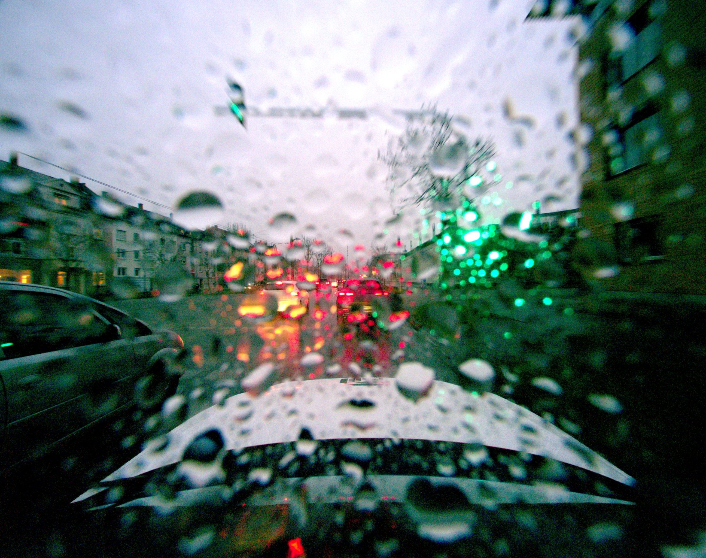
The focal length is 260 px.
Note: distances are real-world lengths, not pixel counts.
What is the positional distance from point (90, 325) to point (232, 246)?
1688 inches

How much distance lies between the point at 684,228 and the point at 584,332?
18.9 ft

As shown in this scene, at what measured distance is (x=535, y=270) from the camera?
95.3 ft

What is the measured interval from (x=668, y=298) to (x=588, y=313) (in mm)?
2859

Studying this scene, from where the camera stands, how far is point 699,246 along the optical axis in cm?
747

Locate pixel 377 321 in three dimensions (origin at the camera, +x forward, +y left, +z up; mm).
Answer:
(8265, -627, -1362)

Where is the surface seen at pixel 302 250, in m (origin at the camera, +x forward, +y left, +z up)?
(40.47, 8.50, 4.06)

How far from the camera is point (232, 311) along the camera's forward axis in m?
9.63

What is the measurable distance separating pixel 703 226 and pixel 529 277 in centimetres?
2355

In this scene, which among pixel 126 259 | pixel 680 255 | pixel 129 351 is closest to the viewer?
pixel 129 351

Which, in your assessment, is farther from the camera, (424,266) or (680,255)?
(424,266)

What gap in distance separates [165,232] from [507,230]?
61402 millimetres

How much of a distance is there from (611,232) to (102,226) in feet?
193

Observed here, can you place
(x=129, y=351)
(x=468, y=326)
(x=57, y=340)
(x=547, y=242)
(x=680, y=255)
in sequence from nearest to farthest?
(x=57, y=340) → (x=129, y=351) → (x=468, y=326) → (x=680, y=255) → (x=547, y=242)

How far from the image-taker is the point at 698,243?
7.50 meters

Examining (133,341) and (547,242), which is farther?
(547,242)

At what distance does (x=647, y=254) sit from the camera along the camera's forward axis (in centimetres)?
922

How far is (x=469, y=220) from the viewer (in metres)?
6.02

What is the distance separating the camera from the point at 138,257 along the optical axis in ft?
157

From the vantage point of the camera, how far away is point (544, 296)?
547 inches

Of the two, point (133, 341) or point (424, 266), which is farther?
point (424, 266)

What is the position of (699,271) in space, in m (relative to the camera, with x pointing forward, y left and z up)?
(7.51, -9.71, 0.17)

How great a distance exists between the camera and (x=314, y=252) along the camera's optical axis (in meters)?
39.9
